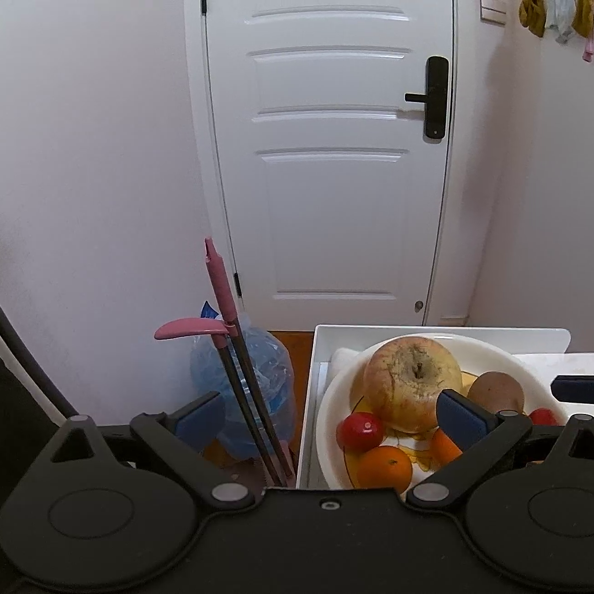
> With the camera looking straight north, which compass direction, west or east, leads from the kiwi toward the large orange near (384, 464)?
west
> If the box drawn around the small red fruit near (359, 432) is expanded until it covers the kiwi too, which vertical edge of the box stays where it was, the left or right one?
left
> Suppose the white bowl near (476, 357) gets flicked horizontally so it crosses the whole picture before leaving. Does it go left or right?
left
